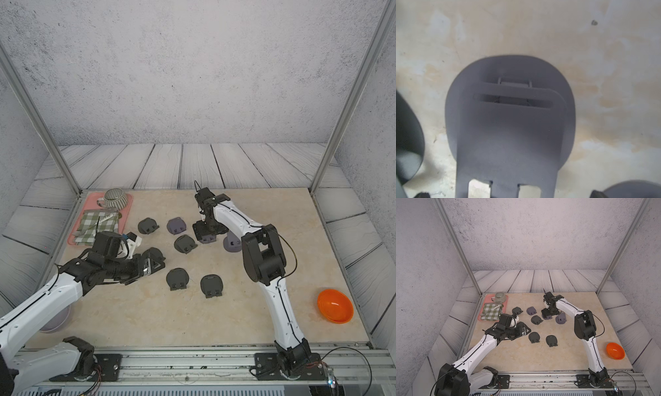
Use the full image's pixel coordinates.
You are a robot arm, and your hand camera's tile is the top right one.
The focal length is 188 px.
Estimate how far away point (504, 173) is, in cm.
11.0
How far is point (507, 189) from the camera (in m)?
0.112
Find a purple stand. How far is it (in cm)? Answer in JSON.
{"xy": [507, 129], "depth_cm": 10.4}
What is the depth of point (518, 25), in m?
0.108
